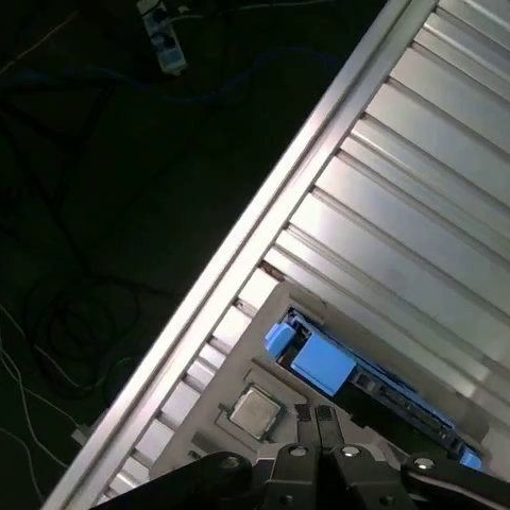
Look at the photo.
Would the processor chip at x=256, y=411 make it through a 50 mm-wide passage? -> yes
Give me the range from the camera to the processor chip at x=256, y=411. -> approximately 342 mm
